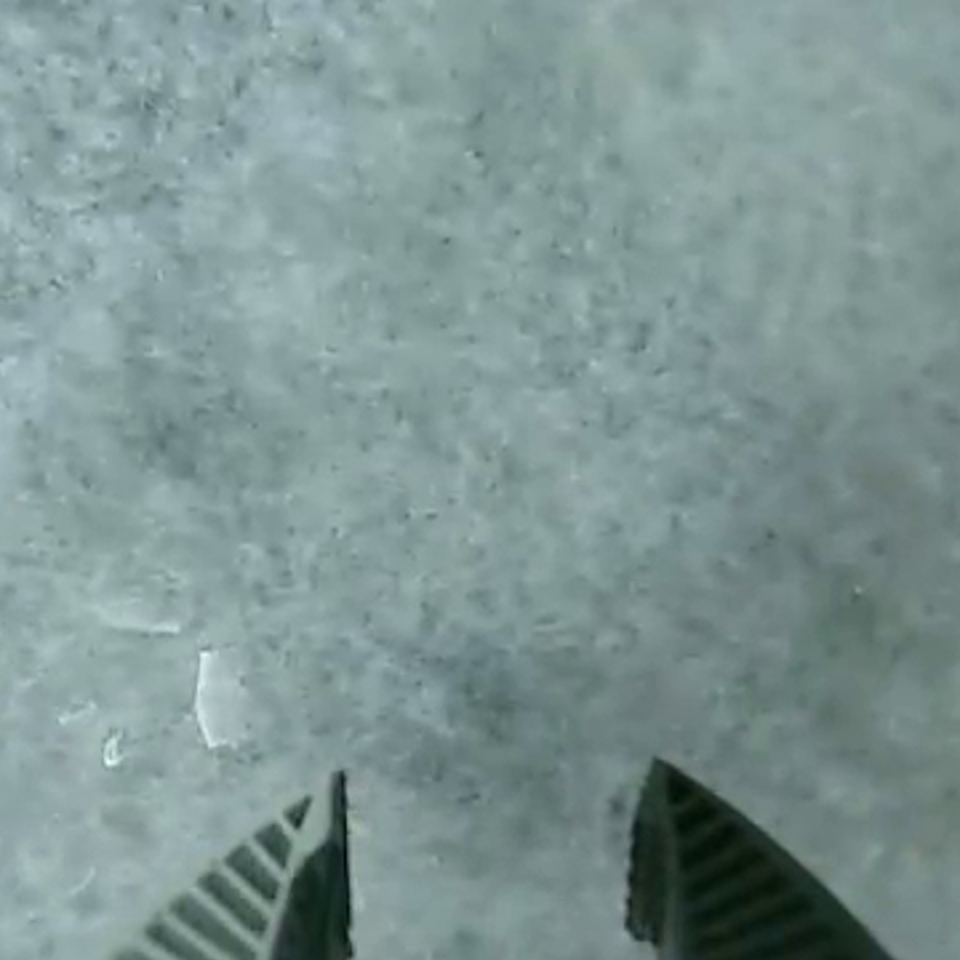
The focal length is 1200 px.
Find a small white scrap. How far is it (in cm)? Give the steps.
Location: (220, 694)
Edge pixels: (224, 654), (224, 748)
Apparent span = 748 - 654 = 94 px
Actual span: about 1.2 cm
Depth = focal length * actual span / apparent span = 1200 * 1.2 / 94 = 15.3 cm
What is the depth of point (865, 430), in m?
0.149
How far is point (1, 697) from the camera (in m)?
0.147
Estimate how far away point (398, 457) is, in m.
0.145
